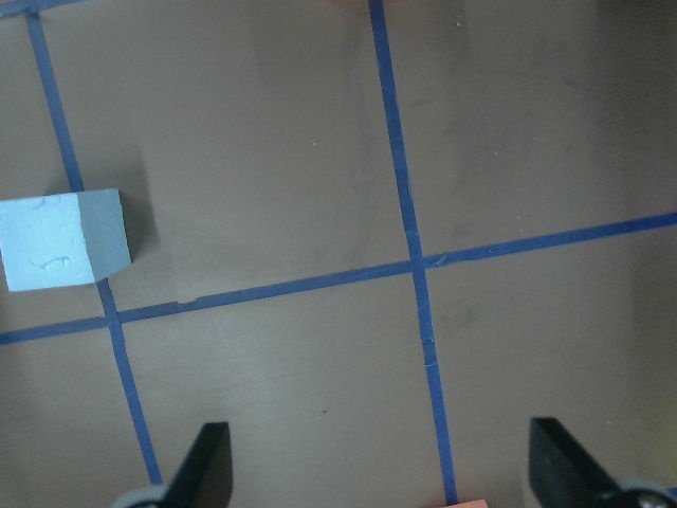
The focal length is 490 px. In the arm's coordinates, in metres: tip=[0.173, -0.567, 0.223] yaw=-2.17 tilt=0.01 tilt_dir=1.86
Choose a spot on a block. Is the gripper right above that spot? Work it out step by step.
Block: at (61, 238)
Where the gripper would land: (359, 292)
Offset right in the picture ~ -0.194 m
Offset up in the picture ~ 0.054 m
Picture right, in the arm's axes = (cos(yaw), sin(yaw)) = (cos(-2.17), sin(-2.17)) = (-0.564, -0.826)
Picture up, in the arm's axes = (-sin(yaw), cos(yaw)) = (0.826, -0.564)
Move = offset right * picture right + offset up * picture up = -0.194 * (-0.564, -0.826) + 0.054 * (0.826, -0.564) = (0.154, 0.130) m
Target = tip + move = (0.173, -0.567) + (0.154, 0.130) = (0.327, -0.437) m
Length of the move = sqrt(0.154**2 + 0.130**2) = 0.202 m
Lined up (within 0.02 m)? 0.202 >= 0.02, so no
